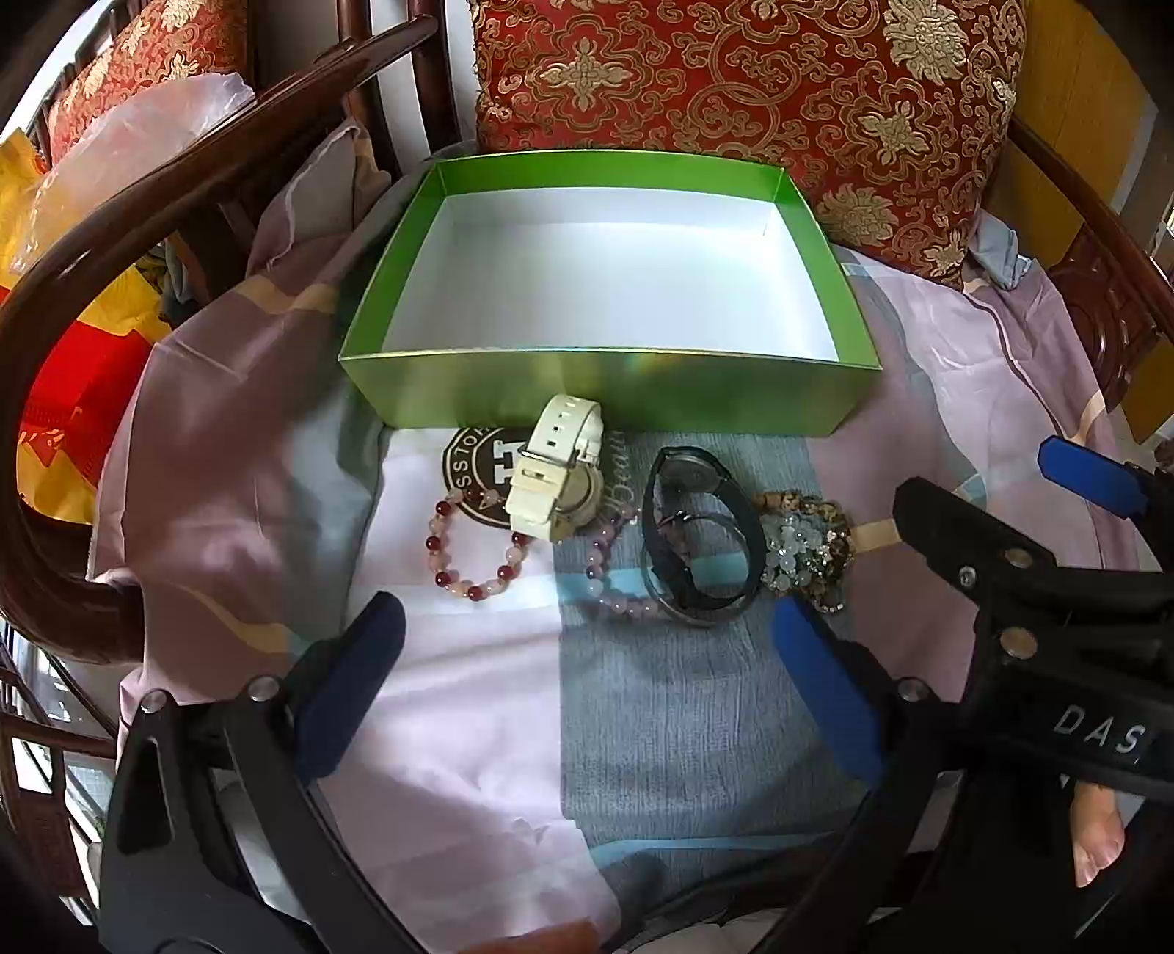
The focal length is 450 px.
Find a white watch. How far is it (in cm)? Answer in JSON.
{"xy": [559, 470], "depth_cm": 18.5}
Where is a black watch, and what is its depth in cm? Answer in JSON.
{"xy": [698, 544], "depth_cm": 22.7}
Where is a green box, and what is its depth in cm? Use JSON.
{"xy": [607, 389], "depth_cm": 22.0}
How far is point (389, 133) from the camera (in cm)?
38.5
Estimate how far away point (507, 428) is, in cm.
25.8
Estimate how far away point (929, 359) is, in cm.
27.3
